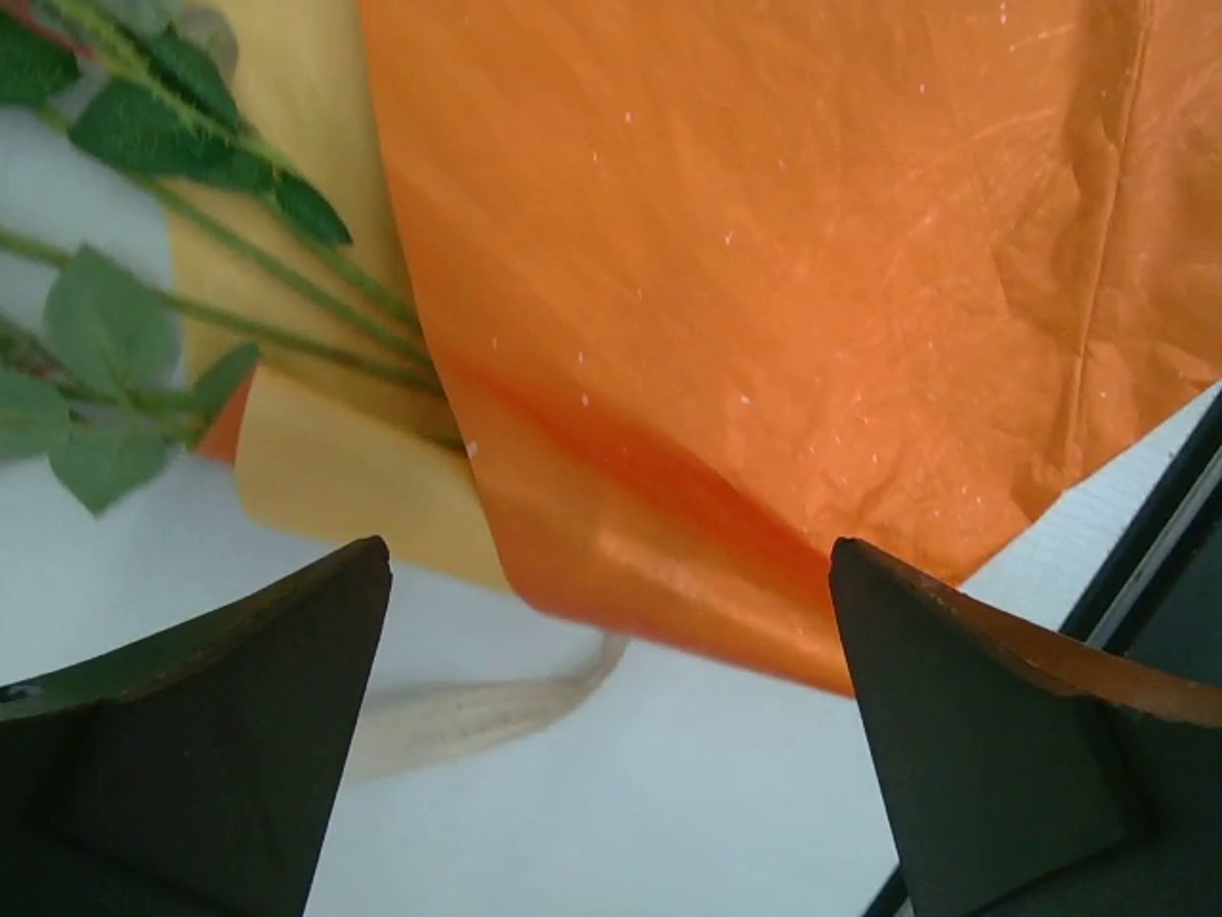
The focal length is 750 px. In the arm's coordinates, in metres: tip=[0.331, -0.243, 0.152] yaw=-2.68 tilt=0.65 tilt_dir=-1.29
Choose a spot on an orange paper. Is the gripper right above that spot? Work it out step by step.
Orange paper: at (783, 276)
Going straight down, the gripper lands at: (580, 470)
Offset right in the picture: about 0.075 m
Offset up in the picture: about 0.054 m
Picture right, in the arm's axes = (cos(yaw), sin(yaw)) = (cos(-2.68), sin(-2.68)) = (-0.895, -0.445)
Picture up, in the arm's axes = (-sin(yaw), cos(yaw)) = (0.445, -0.895)
Move = offset right * picture right + offset up * picture up = 0.075 * (-0.895, -0.445) + 0.054 * (0.445, -0.895) = (-0.043, -0.082) m
Target = tip + move = (0.331, -0.243) + (-0.043, -0.082) = (0.288, -0.325) m
Distance to move = sqrt((-0.043)^2 + (-0.082)^2) = 0.093 m
Lined up (within 0.02 m)? 0.093 >= 0.02, so no
